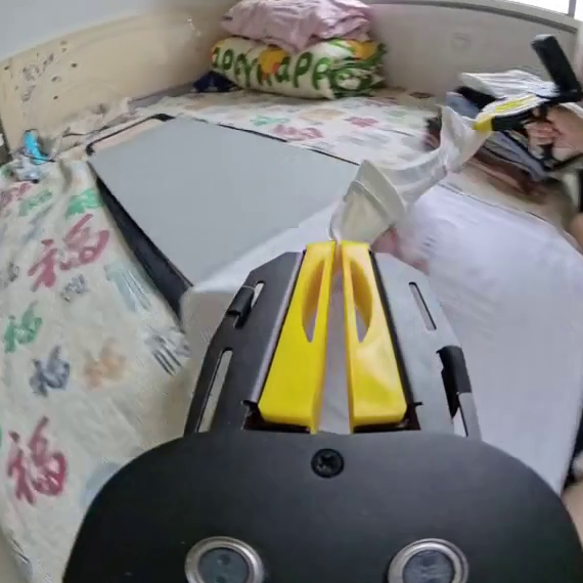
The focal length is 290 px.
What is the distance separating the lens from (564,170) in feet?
2.729

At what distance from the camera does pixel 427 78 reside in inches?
84.75

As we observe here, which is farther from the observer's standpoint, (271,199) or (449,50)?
(449,50)

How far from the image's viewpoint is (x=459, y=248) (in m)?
0.758

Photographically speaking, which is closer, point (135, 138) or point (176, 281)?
point (176, 281)

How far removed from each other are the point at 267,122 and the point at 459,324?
1.751 meters

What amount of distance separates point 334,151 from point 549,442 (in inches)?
55.07

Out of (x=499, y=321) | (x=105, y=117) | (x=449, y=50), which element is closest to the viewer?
(x=499, y=321)

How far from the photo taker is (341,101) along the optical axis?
2.116m

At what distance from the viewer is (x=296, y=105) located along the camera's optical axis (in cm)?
205.9

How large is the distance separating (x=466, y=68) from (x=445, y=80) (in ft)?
0.905

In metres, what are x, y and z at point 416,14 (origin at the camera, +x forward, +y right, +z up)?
(1.718, 1.125, 2.607)

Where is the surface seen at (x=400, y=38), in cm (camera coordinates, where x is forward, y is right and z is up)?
(200.5, 103.2, 251.6)

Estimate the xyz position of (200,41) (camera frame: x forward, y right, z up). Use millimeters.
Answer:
(2720, -1318, 3102)

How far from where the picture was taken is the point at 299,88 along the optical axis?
2147 mm

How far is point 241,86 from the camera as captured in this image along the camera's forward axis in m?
2.634

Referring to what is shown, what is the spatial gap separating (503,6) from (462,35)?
51.2 centimetres

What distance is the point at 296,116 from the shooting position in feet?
5.969

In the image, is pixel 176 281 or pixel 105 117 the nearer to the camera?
pixel 176 281

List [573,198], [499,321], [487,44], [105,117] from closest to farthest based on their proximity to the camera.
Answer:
1. [499,321]
2. [573,198]
3. [487,44]
4. [105,117]

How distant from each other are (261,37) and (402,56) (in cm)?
149.4

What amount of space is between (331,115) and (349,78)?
77.5 centimetres

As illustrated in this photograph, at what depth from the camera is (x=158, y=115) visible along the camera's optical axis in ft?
7.231
